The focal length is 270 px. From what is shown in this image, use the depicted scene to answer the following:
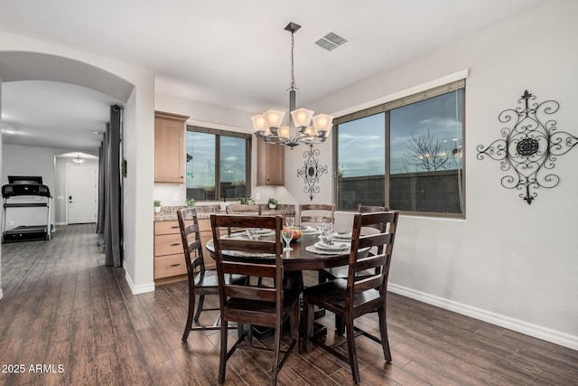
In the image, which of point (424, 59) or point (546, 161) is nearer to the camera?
point (546, 161)

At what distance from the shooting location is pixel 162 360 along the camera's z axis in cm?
194

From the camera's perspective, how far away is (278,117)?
261 centimetres

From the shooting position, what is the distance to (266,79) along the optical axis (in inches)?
148

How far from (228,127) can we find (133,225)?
233 cm

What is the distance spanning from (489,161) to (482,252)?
2.90 feet

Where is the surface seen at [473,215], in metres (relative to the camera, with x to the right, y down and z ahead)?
(1.84, 0.22, 2.70)

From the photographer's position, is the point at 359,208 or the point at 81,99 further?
the point at 81,99

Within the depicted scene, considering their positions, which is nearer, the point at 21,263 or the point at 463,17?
the point at 463,17

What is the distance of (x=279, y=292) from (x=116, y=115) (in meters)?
4.62

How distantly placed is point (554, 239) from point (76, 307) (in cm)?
454

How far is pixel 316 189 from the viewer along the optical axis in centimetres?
461

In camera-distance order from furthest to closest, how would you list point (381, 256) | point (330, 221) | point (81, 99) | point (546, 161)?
point (81, 99)
point (330, 221)
point (546, 161)
point (381, 256)

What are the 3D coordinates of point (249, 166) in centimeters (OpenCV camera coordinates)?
(-76, -51, 525)

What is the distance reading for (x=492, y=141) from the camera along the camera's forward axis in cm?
258

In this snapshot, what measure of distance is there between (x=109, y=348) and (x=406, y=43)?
12.8 ft

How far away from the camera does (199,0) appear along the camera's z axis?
2215 millimetres

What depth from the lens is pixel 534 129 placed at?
2.34 m

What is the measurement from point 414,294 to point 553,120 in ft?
6.98

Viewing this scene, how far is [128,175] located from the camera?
12.5 ft

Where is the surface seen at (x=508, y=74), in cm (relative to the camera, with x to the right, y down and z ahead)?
(200, -108, 248)

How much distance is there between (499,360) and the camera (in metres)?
1.96

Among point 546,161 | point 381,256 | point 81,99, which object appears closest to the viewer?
point 381,256
